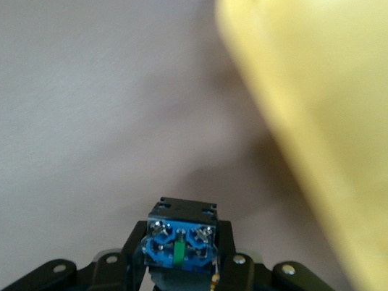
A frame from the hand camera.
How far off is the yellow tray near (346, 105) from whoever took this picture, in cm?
18.7 centimeters
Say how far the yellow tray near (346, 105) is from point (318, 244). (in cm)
10.7 centimeters
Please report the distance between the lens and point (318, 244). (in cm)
21.3 centimeters
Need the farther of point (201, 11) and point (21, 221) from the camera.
point (21, 221)
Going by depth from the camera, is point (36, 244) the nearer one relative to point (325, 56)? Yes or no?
no
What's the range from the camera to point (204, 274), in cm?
13.3 centimeters
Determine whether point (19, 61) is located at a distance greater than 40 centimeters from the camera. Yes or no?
no
